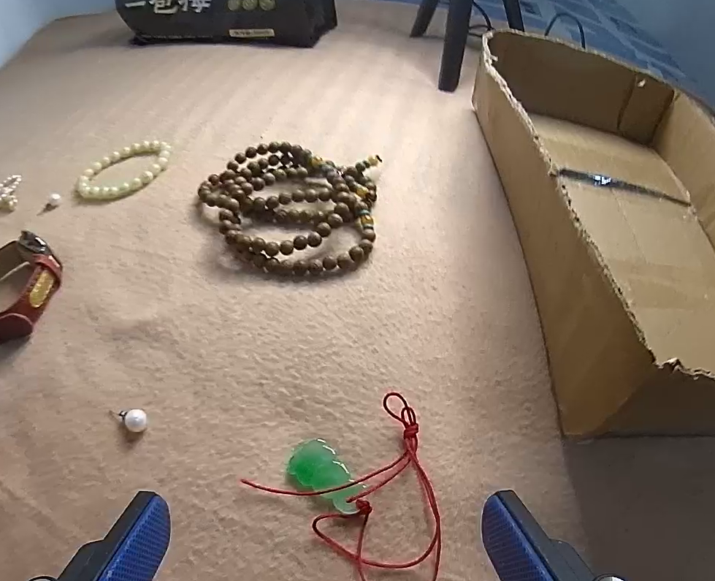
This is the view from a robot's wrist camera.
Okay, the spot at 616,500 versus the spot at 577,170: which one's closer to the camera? The spot at 616,500 sits closer.
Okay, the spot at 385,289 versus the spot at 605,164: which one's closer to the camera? The spot at 385,289 sits closer.
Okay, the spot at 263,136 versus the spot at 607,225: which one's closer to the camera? The spot at 607,225 sits closer.
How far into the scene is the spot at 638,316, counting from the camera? Roughly 187 mm from the viewpoint.
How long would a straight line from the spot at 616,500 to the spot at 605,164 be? 221 mm or so.
